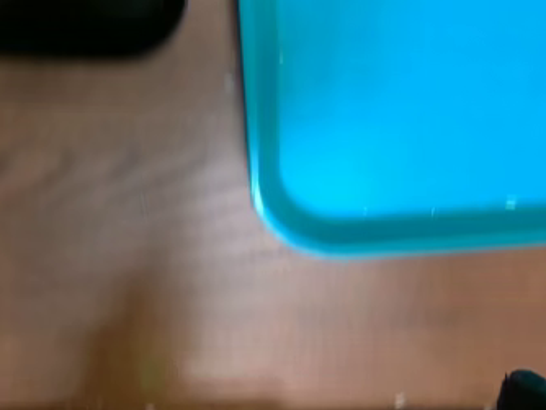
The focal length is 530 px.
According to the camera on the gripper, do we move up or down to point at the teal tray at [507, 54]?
Up

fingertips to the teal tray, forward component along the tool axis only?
About 169 millimeters

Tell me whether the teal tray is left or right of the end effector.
Right

